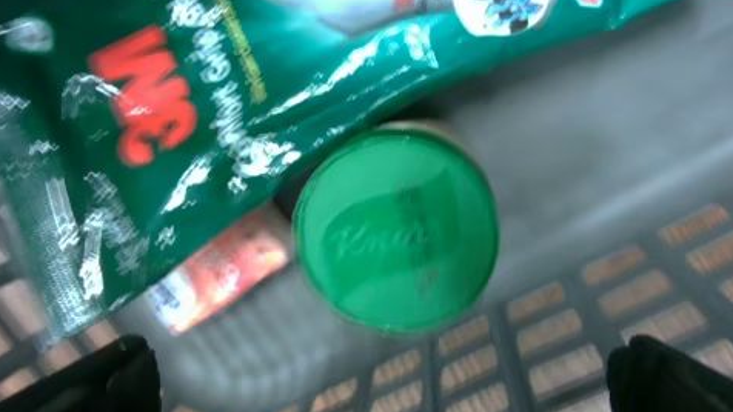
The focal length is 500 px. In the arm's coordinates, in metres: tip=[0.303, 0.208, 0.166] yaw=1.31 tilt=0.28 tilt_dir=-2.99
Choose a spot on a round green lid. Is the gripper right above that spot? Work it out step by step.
Round green lid: at (394, 214)
Spot straight below the gripper: (411, 250)
Offset right in the image ≈ -0.006 m
Offset up in the image ≈ 0.011 m
Image right, in the arm's axes = (cos(yaw), sin(yaw)) = (cos(1.31), sin(1.31)) = (0.258, 0.966)
Image up, in the arm's axes = (-sin(yaw), cos(yaw)) = (-0.966, 0.258)
Move = offset right * image right + offset up * image up = -0.006 * (0.258, 0.966) + 0.011 * (-0.966, 0.258) = (-0.012, -0.003) m
New position = tip + move = (0.303, 0.208) + (-0.012, -0.003) = (0.291, 0.205) m
Distance to move = sqrt((-0.012)^2 + (-0.003)^2) = 0.012 m
Lined up (within 0.02 m)? 0.012 < 0.02, so yes
